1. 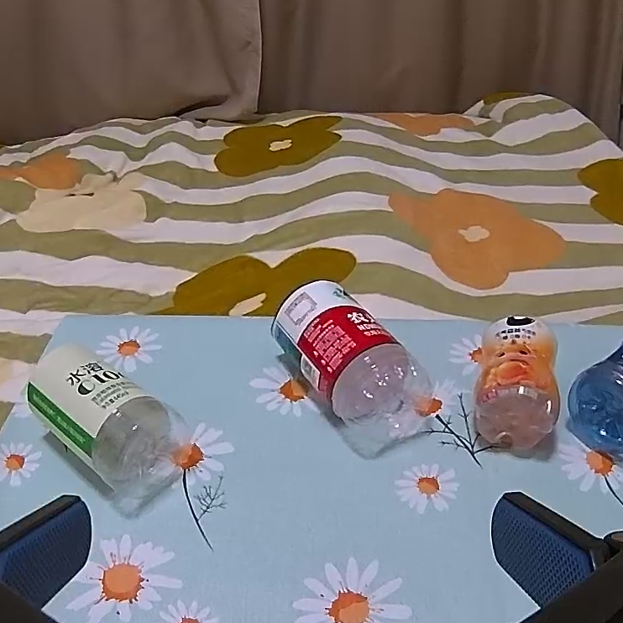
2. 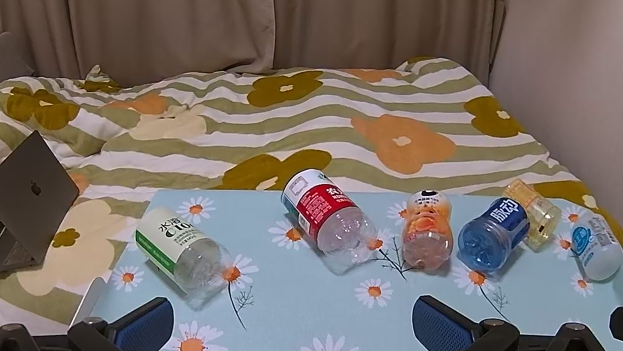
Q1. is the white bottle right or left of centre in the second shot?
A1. left

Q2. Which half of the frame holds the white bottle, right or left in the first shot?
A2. left

